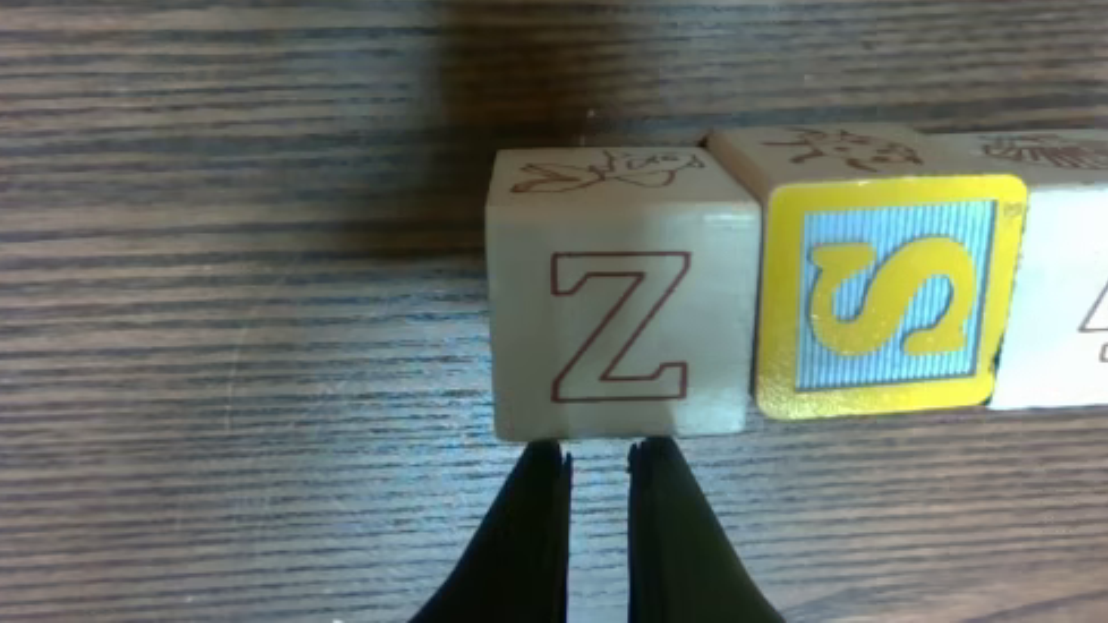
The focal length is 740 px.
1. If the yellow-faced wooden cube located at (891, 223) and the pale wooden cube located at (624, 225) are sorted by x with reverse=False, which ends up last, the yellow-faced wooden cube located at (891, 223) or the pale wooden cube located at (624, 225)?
the yellow-faced wooden cube
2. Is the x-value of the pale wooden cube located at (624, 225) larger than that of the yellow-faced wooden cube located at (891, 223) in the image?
no
